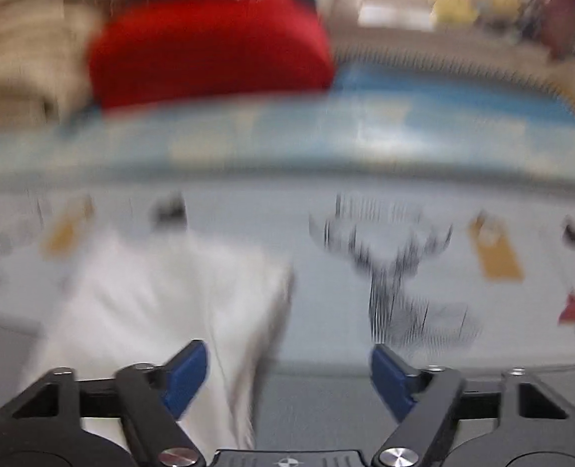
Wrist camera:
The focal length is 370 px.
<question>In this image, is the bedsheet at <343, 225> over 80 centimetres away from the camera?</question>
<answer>No.</answer>
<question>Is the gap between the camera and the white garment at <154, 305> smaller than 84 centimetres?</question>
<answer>Yes.</answer>
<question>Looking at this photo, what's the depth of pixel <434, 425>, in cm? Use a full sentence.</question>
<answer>From the viewpoint of this photo, pixel <434, 425> is 6.4 centimetres away.</answer>
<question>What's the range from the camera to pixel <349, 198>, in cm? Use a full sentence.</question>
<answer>The distance between the lens and pixel <349, 198> is 54.4 centimetres.</answer>
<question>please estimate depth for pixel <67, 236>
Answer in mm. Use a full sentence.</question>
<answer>Pixel <67, 236> appears at a camera distance of 513 millimetres.</answer>
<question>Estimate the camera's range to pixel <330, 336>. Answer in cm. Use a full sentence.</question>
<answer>Looking through the camera, pixel <330, 336> is about 36.1 centimetres away.</answer>
